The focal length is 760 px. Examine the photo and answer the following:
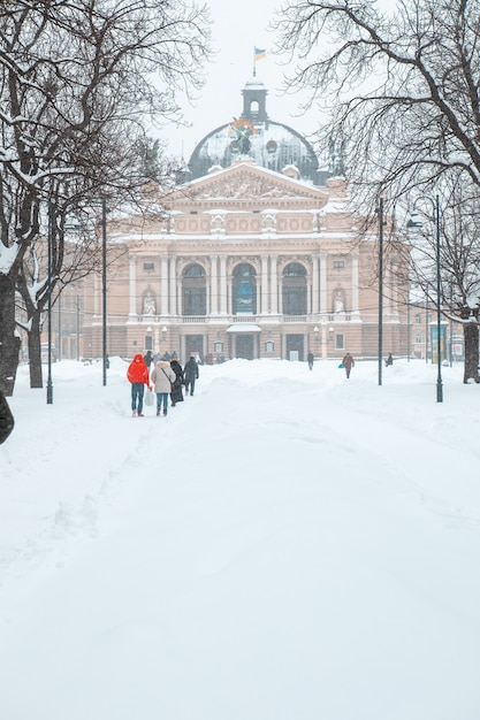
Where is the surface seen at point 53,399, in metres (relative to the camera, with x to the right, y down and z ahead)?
(-5.60, 1.19, 22.86)

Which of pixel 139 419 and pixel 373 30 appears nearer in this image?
pixel 373 30

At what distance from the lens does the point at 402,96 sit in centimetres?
1752

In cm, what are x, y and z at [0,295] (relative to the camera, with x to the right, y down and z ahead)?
(-614, -167, 1952)

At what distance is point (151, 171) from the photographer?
18.4 metres

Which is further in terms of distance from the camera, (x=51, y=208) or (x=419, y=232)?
(x=419, y=232)

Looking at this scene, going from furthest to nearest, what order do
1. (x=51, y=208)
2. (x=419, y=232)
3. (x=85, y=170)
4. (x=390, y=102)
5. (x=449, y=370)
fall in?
(x=449, y=370) > (x=419, y=232) > (x=51, y=208) > (x=390, y=102) > (x=85, y=170)

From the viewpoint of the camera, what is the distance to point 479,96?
18.9 m

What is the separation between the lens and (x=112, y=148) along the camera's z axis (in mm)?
15023

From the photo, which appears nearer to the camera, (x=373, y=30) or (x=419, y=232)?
(x=373, y=30)

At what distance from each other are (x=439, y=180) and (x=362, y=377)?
24.7 metres

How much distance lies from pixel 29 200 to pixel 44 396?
806 cm

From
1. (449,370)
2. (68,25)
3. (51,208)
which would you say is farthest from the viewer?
(449,370)

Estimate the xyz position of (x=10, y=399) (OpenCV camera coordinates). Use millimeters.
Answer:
(-6771, 1174, 22484)

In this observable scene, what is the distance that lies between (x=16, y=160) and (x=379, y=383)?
22.2 meters

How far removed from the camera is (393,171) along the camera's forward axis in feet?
60.5

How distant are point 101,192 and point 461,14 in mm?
8803

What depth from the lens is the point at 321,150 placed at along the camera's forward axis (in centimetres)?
1736

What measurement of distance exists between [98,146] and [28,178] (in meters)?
2.17

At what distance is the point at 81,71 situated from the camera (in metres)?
21.2

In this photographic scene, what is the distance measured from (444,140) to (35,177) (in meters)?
9.41

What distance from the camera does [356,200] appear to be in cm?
2153

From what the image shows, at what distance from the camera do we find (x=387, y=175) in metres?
18.2
